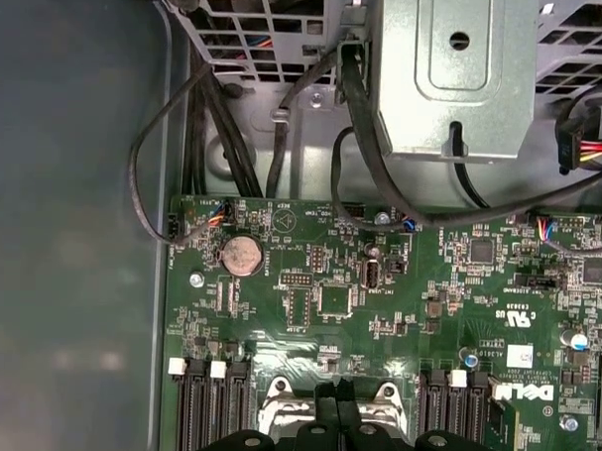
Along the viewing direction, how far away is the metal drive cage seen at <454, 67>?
Approximately 12.1 cm
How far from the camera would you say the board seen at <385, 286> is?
Approximately 20.2 cm
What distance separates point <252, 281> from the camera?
Approximately 20.4 cm
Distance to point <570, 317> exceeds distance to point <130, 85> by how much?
Approximately 3.3 cm
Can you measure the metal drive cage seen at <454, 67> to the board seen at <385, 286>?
Approximately 11.4 cm
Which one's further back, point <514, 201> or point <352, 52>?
Point <514, 201>
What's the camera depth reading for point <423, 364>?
Approximately 20.1 cm
